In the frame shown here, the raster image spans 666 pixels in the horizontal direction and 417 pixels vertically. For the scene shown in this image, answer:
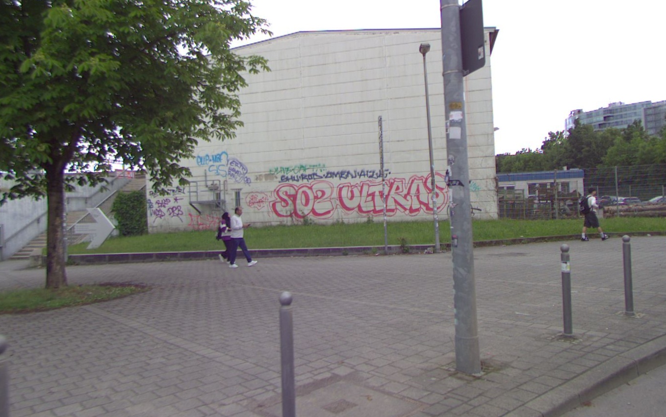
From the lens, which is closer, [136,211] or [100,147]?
[100,147]

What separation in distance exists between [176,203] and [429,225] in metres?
14.0

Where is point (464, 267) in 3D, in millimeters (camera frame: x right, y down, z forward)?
(2973, 1283, 11185)

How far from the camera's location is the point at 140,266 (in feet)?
52.2

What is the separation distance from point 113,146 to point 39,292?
137 inches

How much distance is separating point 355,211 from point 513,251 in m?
10.6

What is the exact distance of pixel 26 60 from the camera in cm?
718

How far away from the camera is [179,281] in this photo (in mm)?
11498

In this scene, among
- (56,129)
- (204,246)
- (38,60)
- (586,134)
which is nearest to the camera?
(38,60)

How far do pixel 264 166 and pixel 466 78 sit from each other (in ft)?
70.4

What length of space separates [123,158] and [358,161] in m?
14.1

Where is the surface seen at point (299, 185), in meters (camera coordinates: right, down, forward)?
(-1.70, -1.12, 24.65)

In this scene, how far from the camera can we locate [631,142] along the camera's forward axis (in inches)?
2587

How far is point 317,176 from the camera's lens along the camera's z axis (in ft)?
80.2

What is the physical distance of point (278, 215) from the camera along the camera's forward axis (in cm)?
2494

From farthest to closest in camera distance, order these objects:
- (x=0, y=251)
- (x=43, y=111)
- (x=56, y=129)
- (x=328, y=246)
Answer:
(x=0, y=251) > (x=328, y=246) > (x=56, y=129) > (x=43, y=111)

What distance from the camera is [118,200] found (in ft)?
90.4

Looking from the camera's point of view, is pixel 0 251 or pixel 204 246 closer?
pixel 204 246

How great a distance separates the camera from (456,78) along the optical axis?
13.6 ft

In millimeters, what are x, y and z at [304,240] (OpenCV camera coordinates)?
(-1033, 1091, 17341)

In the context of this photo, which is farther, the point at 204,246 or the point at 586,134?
the point at 586,134

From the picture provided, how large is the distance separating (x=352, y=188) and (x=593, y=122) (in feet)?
205

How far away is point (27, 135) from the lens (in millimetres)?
9934
